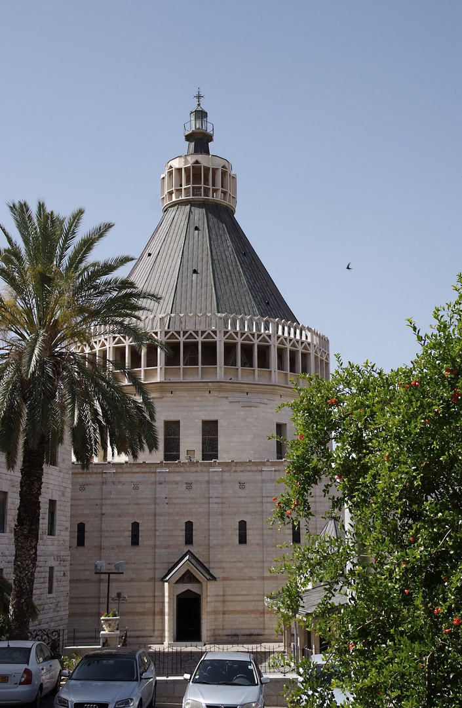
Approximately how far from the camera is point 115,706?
51.0 feet

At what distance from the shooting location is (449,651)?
10.5 metres

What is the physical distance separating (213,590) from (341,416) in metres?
30.7

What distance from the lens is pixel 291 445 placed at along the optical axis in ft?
42.4

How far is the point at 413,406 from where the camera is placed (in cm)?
1105

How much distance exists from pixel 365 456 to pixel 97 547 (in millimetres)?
32353

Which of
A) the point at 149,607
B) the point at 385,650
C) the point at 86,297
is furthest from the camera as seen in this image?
the point at 149,607

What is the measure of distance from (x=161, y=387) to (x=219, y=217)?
1465 centimetres

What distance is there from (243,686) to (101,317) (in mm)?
12497

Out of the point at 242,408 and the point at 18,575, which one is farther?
the point at 242,408

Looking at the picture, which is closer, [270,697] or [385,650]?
[385,650]

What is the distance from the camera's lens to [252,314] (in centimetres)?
4991

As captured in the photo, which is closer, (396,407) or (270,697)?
(396,407)

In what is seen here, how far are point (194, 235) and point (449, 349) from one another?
142 feet

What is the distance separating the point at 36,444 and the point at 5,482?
930 cm

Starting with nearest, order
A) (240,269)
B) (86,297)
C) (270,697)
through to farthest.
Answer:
1. (270,697)
2. (86,297)
3. (240,269)

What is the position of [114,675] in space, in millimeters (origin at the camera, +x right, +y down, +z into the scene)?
(-2468, 6800, 16750)

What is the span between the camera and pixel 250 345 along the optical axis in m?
48.8

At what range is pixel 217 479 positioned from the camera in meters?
42.7

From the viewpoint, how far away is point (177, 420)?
153 feet

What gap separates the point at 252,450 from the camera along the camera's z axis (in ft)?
152

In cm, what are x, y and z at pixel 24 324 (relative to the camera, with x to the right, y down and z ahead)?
(-630, -89, 2417)

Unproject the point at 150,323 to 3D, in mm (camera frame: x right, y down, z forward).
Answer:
(-4823, -1823, 47375)
